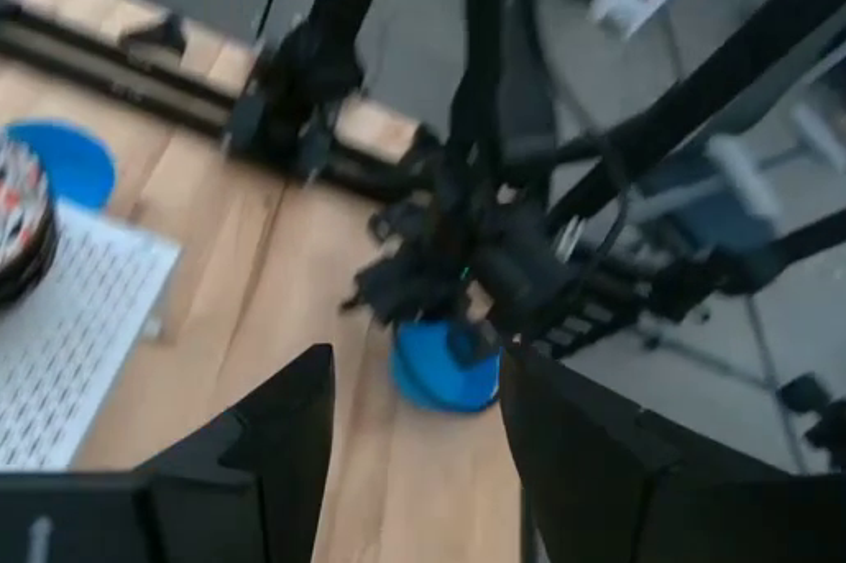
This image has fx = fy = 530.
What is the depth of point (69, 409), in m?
0.318
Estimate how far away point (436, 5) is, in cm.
287.0
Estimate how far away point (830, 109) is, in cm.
396.4
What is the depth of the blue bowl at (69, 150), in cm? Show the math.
Physical size ~ 10.3 cm
Edges: (42, 120), (106, 203)
Size in pixels = sqrt((106 - 42)**2 + (203 - 120)**2) = 105 px
Depth = focal length * physical size / size in pixels = 530 * 10.3 / 105 = 52.0 cm
